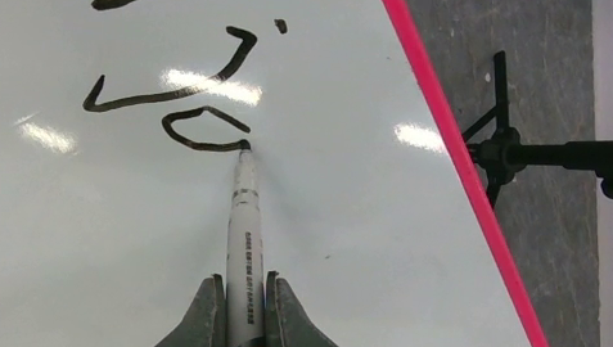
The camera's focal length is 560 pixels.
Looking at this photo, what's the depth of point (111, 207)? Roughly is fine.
The distance from the camera to point (111, 207) is 20 centimetres.
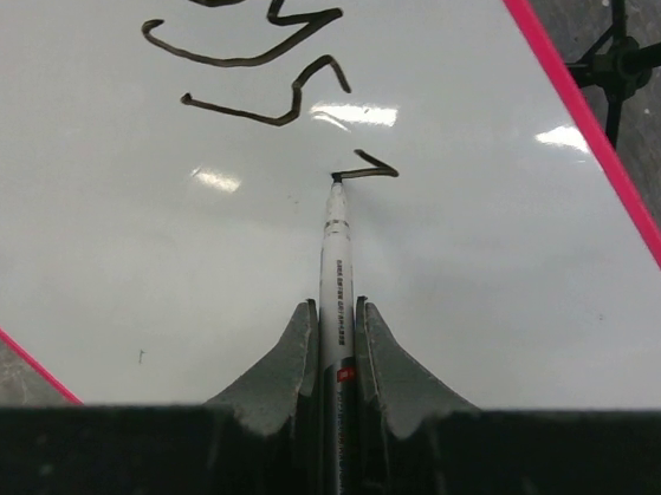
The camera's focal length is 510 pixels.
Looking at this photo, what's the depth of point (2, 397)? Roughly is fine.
The distance from the camera to point (2, 397) is 31 centimetres.
